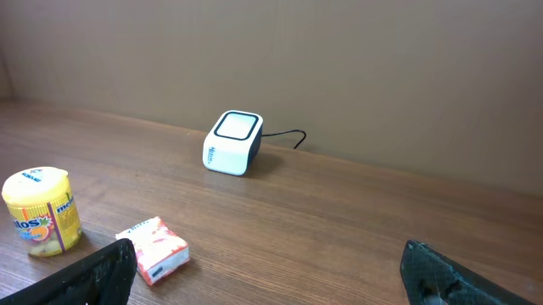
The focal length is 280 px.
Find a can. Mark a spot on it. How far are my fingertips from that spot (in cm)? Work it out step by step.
Where the fingertips would meet: at (268, 252), depth ≈ 9.5 cm
Can: at (36, 190), depth ≈ 29.0 cm
Forward = object depth - fingertip depth = 29.0 - 9.5 = 19.5 cm
Right of the fingertips ≈ -24.7 cm
Down from the fingertips ≈ 0.6 cm
Straight-line distance = √(forward² + right² + down²) = √(19.5² + (-24.7)² + 0.6²) = 31.5 cm
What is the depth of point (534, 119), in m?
0.494
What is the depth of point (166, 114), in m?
0.734
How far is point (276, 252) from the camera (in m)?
0.350
